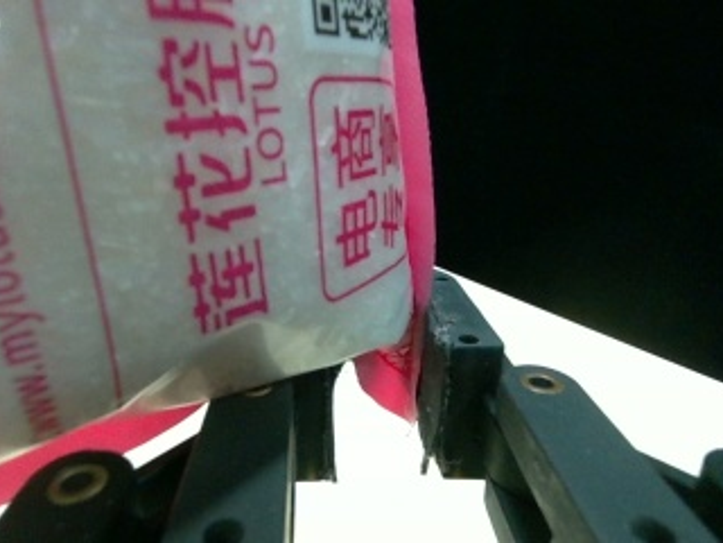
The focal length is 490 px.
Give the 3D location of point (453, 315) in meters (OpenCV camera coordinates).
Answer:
(0.015, 0.007, 0.084)

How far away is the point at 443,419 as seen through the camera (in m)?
0.079

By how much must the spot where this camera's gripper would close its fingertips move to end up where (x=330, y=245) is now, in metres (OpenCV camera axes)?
(-0.006, -0.011, -0.048)

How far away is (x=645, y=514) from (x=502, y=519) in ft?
0.084

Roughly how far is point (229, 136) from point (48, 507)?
4.5cm

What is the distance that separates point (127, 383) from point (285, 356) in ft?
0.068

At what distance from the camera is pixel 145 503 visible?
0.060 meters

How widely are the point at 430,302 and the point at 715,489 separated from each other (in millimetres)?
45

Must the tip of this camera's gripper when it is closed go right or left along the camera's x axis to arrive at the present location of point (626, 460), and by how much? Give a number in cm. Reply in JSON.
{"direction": "right", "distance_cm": 2.9}

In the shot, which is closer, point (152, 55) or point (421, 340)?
point (152, 55)

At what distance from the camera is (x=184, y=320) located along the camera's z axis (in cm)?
5.7

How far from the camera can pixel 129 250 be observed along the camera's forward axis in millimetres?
50

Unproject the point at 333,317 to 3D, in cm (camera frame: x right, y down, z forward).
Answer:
(-0.4, 0.7, 7.0)

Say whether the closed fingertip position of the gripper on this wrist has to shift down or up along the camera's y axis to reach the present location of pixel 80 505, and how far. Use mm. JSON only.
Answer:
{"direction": "down", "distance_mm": 18}

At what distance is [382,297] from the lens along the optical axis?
7.5cm

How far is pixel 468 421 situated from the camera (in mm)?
79

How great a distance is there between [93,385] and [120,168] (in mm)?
25

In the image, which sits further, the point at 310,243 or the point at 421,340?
the point at 421,340

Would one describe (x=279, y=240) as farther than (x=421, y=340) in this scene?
No

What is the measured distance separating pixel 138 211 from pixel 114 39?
16 mm

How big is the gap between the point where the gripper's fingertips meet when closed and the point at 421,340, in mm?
29

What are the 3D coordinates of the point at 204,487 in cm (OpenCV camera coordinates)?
(-1.7, 2.4, 5.3)

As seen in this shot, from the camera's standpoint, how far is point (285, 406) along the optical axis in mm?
67

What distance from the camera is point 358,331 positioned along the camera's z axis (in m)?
0.075

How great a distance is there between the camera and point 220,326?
0.197 ft
